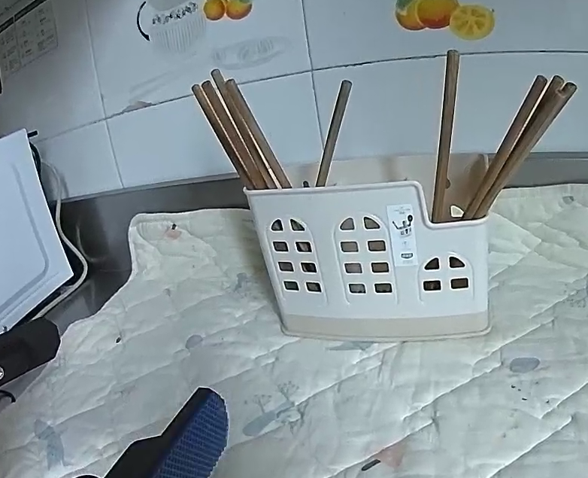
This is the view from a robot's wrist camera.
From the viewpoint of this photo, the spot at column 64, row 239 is 70.7 cm away.
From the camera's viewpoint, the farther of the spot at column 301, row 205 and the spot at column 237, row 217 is the spot at column 237, row 217.
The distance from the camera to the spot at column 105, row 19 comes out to 56.2 cm.
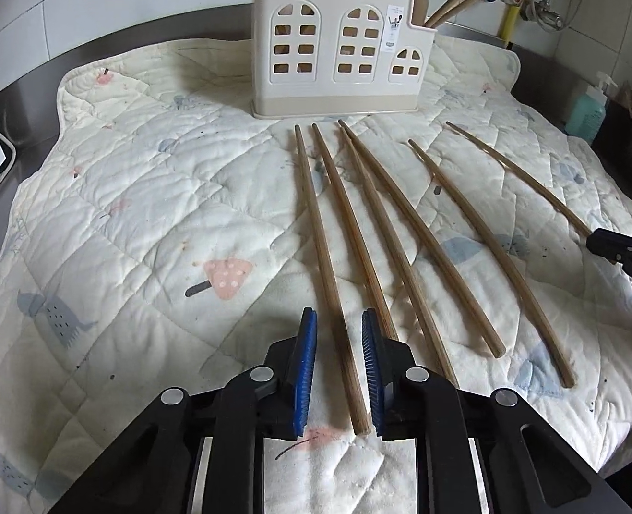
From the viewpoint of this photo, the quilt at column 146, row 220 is 17.6 cm away.
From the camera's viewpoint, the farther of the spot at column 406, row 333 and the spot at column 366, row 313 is the spot at column 406, row 333.
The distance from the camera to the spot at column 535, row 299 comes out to 14.4 cm.
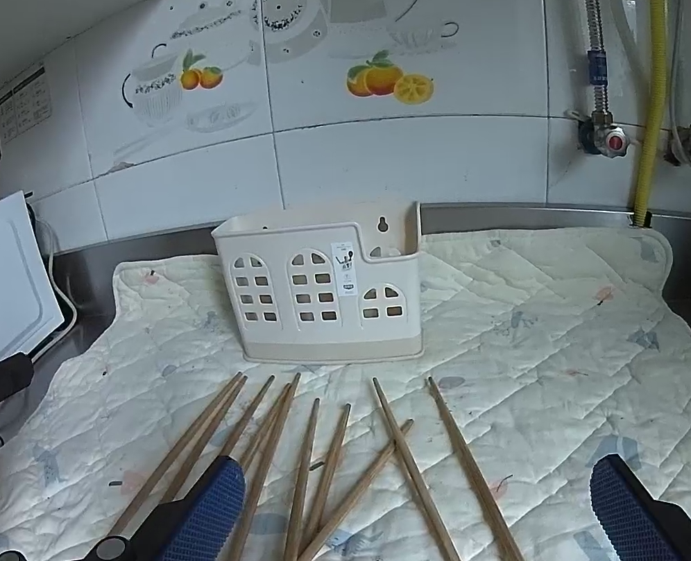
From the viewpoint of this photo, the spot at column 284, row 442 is 32.7 cm away.
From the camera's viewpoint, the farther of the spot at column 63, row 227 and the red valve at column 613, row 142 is the spot at column 63, row 227.
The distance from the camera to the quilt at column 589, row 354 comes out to 36.7 cm.
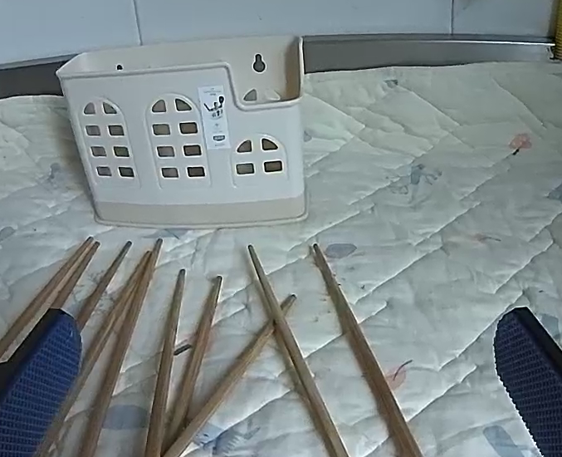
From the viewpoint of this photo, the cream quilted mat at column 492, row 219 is 40.4 cm away.
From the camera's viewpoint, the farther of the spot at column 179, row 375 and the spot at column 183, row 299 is the spot at column 183, row 299.
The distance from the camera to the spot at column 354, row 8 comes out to 47.5 cm.
